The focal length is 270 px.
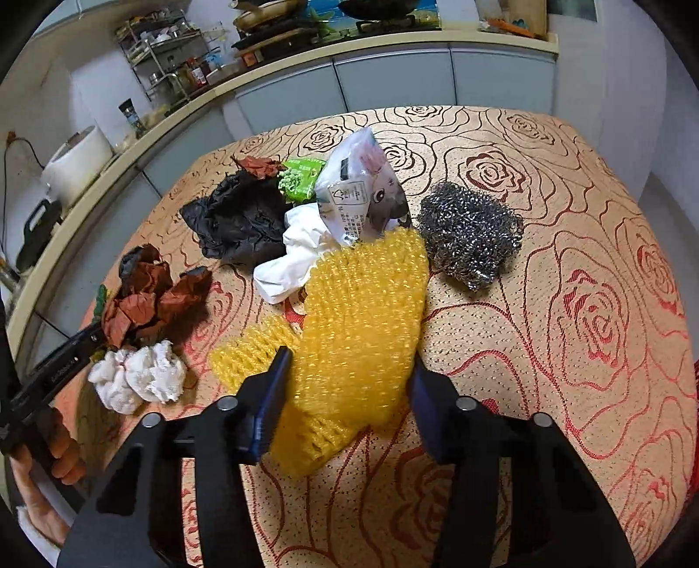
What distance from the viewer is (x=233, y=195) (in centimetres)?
14.8

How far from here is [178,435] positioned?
0.063m

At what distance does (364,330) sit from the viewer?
0.109 meters

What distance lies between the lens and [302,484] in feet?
0.330

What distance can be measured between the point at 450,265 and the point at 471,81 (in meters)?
0.845

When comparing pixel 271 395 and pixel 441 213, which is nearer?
pixel 271 395

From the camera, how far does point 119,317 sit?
0.420 feet

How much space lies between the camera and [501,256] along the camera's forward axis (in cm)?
11.8

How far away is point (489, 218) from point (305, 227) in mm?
99

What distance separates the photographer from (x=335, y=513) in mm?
89

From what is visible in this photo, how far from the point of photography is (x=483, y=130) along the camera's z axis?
0.237 meters

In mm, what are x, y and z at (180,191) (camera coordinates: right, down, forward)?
(-271, -155, 355)

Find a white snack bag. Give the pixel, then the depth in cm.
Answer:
(361, 192), 11.1 cm

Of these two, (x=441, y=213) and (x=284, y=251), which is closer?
(x=441, y=213)

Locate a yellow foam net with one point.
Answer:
[363,315]

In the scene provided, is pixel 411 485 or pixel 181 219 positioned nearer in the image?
pixel 411 485

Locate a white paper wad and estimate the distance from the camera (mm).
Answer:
[140, 376], 122 mm

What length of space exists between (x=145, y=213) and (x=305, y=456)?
0.685 meters

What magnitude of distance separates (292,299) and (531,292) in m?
0.143

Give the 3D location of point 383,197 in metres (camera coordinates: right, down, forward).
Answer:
(0.018, -0.046, 0.132)
